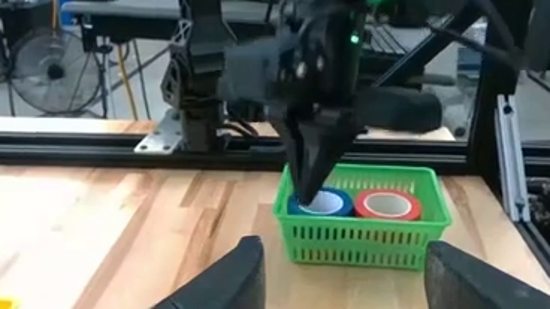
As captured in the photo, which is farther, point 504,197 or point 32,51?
point 32,51

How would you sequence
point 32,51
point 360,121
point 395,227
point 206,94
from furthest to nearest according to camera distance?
point 32,51 > point 206,94 > point 395,227 > point 360,121

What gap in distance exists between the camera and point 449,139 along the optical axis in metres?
0.684

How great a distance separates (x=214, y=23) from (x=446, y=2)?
34.0cm

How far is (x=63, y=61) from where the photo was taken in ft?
11.471

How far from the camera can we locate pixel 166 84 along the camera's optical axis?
62.0cm

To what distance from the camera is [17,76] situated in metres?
3.422

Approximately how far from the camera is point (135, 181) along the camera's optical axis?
2.005 ft

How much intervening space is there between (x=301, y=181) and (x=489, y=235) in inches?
9.11

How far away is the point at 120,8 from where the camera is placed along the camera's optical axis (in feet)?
3.148

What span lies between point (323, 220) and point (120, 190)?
282 millimetres

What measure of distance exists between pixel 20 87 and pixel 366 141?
3.285 metres

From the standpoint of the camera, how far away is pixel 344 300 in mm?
404

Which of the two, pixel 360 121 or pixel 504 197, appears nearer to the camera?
pixel 360 121

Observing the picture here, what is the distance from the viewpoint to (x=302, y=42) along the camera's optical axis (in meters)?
0.340

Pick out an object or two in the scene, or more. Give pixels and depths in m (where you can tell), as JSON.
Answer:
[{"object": "red tape roll", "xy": [387, 206], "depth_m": 0.457}, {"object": "blue tape roll", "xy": [317, 203]}, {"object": "green basket", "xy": [362, 235], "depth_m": 0.426}]

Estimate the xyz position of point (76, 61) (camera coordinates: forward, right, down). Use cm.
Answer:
(349.3, -138.0, -64.5)

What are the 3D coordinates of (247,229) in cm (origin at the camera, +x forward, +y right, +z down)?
(50.5, -2.8, 7.8)
